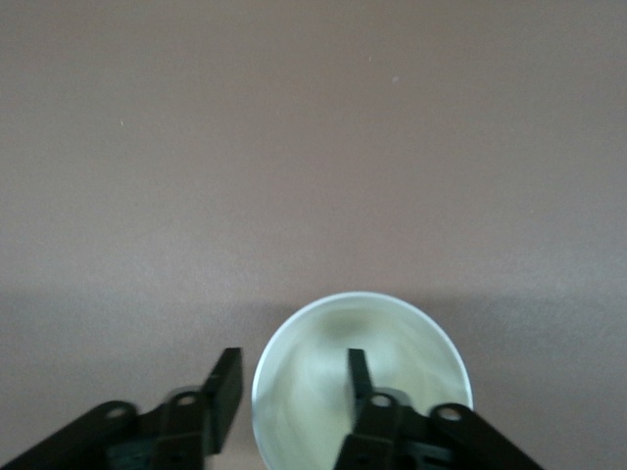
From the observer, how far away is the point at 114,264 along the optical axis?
22.4cm

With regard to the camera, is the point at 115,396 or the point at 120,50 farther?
the point at 120,50

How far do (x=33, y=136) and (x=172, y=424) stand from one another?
224 mm

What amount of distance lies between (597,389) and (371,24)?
0.845ft

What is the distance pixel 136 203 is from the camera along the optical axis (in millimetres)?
230

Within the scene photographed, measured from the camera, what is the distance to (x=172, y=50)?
0.812 feet

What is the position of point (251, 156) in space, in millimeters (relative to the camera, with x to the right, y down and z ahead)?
(-40, -51, 234)

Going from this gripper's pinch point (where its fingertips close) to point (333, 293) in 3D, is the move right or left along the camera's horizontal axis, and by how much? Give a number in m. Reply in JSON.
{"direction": "right", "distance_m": 0.020}

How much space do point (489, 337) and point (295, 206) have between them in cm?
13.5

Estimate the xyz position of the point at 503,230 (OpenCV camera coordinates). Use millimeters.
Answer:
(111, -5, 225)

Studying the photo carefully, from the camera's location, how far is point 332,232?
8.88 inches

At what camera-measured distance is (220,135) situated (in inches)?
9.32

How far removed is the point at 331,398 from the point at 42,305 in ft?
0.577

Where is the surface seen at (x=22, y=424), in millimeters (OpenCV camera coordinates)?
(-163, 103, 209)

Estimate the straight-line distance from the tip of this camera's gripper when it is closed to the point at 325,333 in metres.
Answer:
0.028

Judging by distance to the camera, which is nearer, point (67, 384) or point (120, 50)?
point (67, 384)

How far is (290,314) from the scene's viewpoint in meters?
0.218

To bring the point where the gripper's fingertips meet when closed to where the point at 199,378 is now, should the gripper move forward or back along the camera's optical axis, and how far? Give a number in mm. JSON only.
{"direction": "forward", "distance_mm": 48}

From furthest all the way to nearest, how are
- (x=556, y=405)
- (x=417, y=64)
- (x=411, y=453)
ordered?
(x=417, y=64), (x=556, y=405), (x=411, y=453)

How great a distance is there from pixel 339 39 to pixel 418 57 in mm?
53

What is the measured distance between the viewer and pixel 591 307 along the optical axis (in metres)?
0.216

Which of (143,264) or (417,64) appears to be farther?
(417,64)

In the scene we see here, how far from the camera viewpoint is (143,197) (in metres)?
0.231

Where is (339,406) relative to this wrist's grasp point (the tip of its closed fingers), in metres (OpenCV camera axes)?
(0.022, 0.021, 0.024)

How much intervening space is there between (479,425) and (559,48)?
0.251 metres

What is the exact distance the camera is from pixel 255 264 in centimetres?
22.3

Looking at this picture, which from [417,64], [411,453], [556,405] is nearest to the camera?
[411,453]
